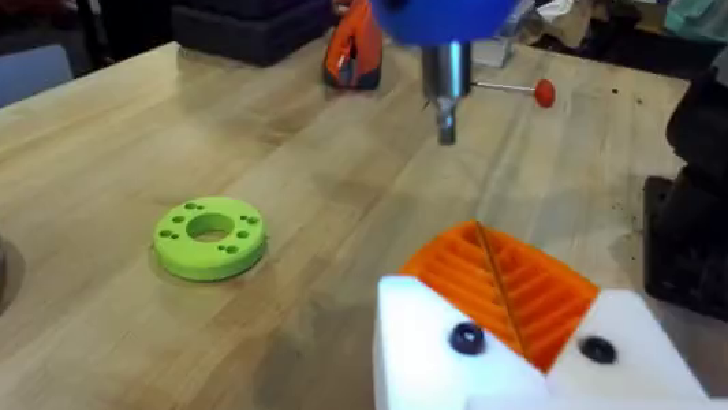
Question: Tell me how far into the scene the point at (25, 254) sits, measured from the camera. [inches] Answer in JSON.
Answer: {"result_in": 15.3}

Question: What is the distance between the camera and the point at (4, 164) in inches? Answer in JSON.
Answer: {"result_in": 19.1}

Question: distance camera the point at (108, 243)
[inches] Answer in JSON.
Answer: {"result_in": 16.0}

